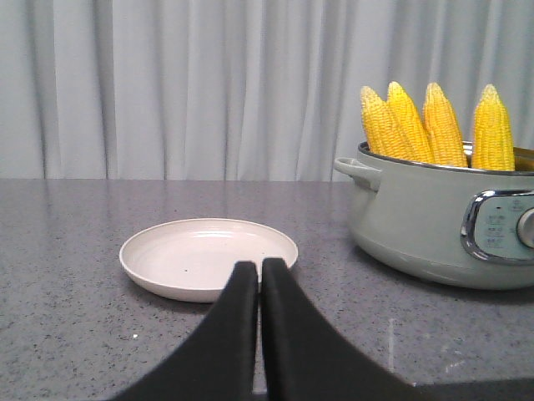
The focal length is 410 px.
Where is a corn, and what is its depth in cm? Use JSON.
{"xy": [434, 126], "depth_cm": 57.8}
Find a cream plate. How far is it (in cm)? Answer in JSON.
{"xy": [209, 255], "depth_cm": 49.5}
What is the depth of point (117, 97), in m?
0.835
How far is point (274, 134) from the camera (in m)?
0.911
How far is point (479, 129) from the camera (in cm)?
55.2
